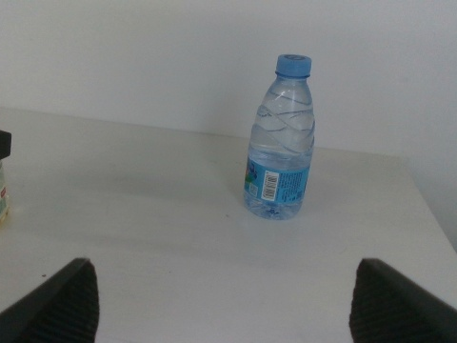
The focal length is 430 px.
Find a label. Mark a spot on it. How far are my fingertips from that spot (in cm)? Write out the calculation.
Where the fingertips would meet: at (225, 290), depth ≈ 11.9 cm
Label: at (274, 185), depth ≈ 44.0 cm
Ahead = object depth − fingertip depth = 44.0 − 11.9 = 32.1 cm
Right of the fingertips ≈ 7.0 cm
Down from the fingertips ≈ -2.0 cm
Straight-line distance = √(ahead² + right² + down²) = √(32.1² + 7.0² + (-2.0)²) = 32.9 cm
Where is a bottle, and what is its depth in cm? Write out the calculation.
Position in the image: (280, 149)
Edges: (269, 218), (296, 55)
Span in pixels = √((296 − 269)² + (218 − 55)²) = 165 px
Real span ≈ 17.1 cm
Distance from the camera = focal length × real span ÷ span in pixels = 430 × 17.1 ÷ 165 = 44.6 cm
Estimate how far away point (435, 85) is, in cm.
58.3
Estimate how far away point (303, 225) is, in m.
0.46
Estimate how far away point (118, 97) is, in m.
0.66
